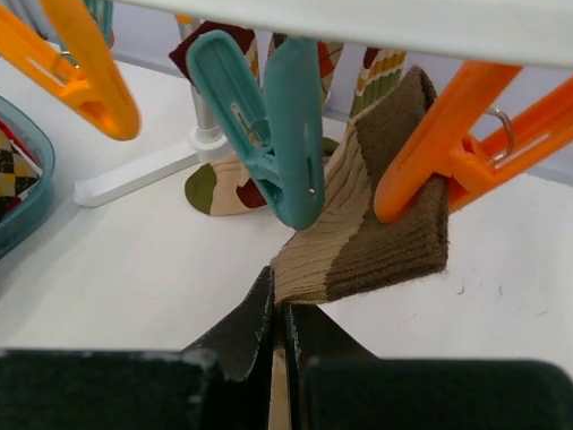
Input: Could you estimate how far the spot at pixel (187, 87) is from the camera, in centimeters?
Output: 68.5
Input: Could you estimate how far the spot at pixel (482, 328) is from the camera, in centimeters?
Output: 44.6
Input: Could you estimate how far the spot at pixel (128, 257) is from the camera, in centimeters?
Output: 50.6
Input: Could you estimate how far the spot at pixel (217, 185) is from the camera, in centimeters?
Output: 54.9
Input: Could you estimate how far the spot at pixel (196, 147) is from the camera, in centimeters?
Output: 57.2
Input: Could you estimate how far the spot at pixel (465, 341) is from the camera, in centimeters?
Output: 43.8
